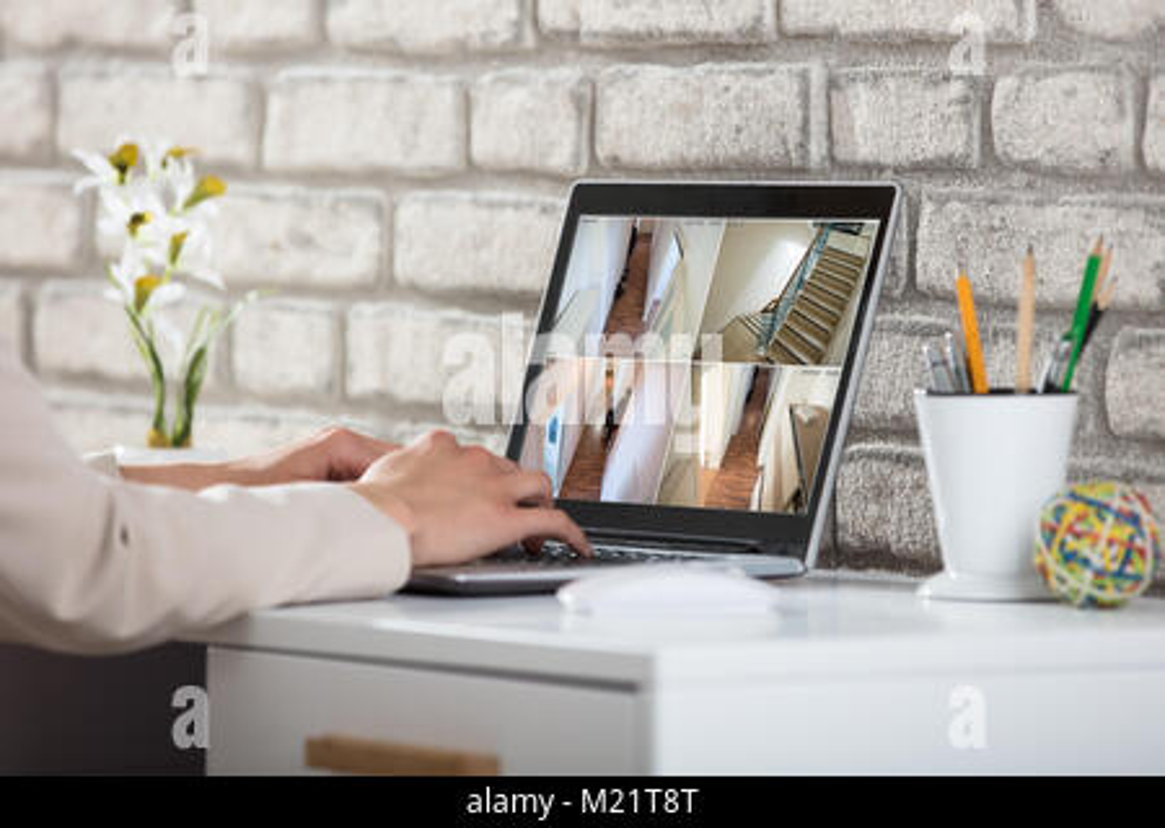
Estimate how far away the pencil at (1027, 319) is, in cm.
205.5
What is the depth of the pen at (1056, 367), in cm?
206.3
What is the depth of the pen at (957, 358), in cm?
208.8
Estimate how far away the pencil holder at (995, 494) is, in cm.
204.3
